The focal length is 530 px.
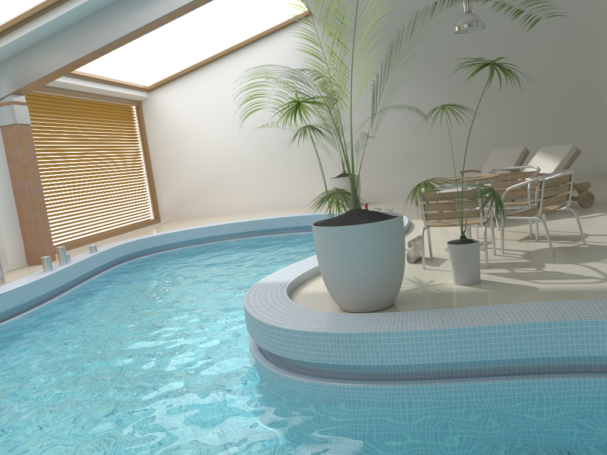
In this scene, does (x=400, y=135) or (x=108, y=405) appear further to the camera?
(x=400, y=135)

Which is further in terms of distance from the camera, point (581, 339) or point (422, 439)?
point (581, 339)

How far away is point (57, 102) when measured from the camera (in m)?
10.1

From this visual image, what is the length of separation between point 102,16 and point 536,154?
6.52 meters

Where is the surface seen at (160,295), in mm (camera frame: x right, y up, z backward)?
(-1688, -807, -6197)

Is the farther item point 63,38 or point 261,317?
point 63,38

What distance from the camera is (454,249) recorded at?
4.04m

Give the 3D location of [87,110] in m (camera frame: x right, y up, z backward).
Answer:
(-4.55, 2.47, -11.08)

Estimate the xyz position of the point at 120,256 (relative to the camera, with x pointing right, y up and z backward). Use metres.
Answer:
(-3.10, -0.49, -8.89)

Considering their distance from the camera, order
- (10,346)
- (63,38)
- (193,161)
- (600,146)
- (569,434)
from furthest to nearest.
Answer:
(193,161), (600,146), (63,38), (10,346), (569,434)

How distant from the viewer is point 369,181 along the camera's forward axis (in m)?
12.0

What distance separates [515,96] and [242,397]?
10.0 metres

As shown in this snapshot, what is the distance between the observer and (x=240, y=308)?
204 inches

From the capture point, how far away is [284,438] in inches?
104

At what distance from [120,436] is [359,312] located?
1721 millimetres

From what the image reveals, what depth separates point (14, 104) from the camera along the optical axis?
26.1 feet

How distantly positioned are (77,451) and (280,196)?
987 cm

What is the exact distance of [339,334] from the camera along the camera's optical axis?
313 cm

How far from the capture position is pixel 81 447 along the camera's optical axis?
2829 millimetres

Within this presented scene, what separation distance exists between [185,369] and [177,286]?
2945mm

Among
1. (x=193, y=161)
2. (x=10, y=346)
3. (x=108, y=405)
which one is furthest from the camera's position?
(x=193, y=161)

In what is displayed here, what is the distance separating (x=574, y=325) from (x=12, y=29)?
7796 mm

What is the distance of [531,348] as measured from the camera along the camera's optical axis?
2.91 meters
